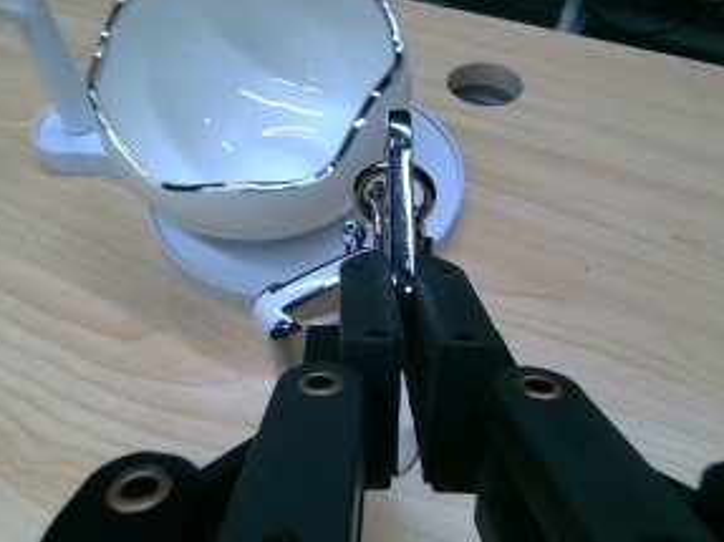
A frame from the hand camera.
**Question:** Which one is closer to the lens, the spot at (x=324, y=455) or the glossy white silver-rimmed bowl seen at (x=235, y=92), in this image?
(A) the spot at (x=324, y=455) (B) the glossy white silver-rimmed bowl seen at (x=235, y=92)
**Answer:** (A) the spot at (x=324, y=455)

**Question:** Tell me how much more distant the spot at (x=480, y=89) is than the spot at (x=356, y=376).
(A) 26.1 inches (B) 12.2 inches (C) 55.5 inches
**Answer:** (B) 12.2 inches

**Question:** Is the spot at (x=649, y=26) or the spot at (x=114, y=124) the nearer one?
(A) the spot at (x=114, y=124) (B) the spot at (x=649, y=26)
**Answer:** (A) the spot at (x=114, y=124)

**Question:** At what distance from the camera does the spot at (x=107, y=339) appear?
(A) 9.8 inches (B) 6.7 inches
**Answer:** (A) 9.8 inches

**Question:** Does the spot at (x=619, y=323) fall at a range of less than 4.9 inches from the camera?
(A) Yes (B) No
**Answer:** (B) No

